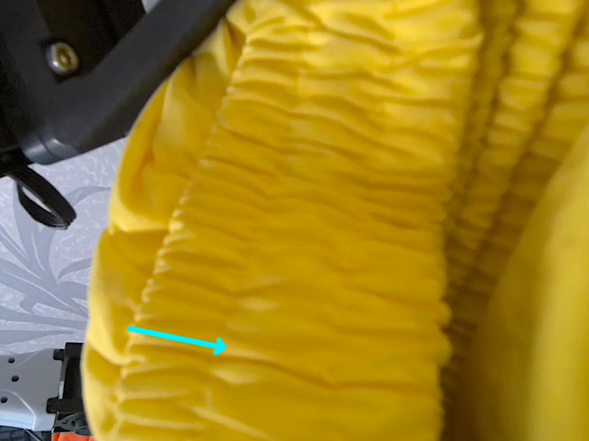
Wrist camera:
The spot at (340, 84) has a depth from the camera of 0.067 m.
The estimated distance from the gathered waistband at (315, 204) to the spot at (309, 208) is 0.001 m.
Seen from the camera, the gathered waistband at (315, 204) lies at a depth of 0.064 m.
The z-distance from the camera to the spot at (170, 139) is 0.077 m.
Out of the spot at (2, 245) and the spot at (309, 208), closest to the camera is the spot at (309, 208).
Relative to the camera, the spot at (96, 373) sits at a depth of 0.066 m.
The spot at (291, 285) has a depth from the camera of 0.060 m.
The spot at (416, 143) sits 0.062 m from the camera.
